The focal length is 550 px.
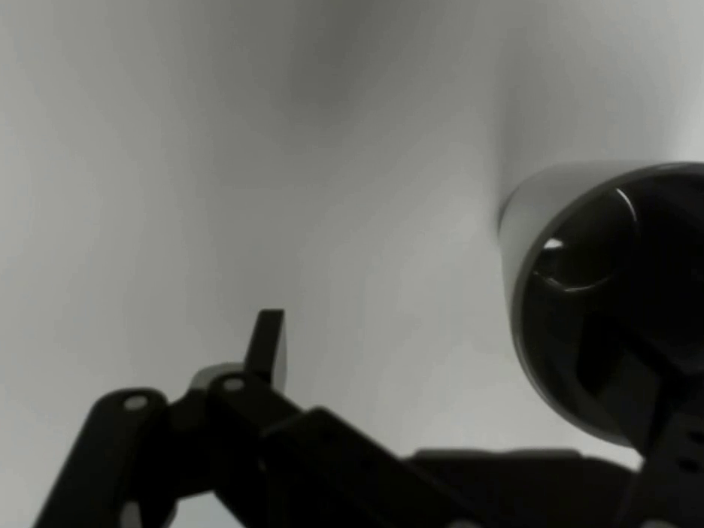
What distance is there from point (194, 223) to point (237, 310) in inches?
2.13

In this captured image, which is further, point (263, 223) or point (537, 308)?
point (263, 223)

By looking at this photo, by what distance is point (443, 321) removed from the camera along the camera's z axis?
0.292 m

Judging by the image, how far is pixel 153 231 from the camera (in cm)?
30.5

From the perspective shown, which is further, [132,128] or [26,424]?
[26,424]

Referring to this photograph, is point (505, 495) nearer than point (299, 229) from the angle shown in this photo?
Yes

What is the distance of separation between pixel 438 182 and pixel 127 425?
205 mm

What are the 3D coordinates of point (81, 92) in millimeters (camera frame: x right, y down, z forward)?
(-144, -92, 290)

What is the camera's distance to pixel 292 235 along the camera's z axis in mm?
292

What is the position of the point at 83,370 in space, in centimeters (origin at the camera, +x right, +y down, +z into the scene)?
(-16.7, 6.6, 33.7)

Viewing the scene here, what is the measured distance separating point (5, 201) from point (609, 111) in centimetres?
32.5

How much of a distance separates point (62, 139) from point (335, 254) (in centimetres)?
16.4

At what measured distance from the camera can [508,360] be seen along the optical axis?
0.293 metres

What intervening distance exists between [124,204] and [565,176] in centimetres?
22.7

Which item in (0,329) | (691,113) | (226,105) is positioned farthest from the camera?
(0,329)

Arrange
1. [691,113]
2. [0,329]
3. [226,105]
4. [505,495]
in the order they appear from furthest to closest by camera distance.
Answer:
[0,329] → [226,105] → [691,113] → [505,495]

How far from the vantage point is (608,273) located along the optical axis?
0.266m

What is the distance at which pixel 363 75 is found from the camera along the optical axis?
0.266 meters

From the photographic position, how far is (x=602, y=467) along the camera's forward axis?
3.77 inches

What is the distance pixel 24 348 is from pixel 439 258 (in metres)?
0.263

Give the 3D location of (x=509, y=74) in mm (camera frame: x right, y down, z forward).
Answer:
(72, -87, 256)

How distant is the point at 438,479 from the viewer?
86 mm

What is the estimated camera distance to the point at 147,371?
329mm
